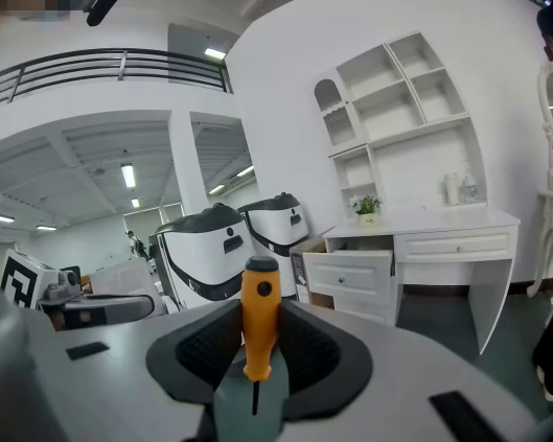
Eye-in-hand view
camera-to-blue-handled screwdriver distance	Not visible.
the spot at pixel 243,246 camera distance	38.6 in.
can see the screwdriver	Yes.
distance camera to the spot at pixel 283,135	64.4 in.
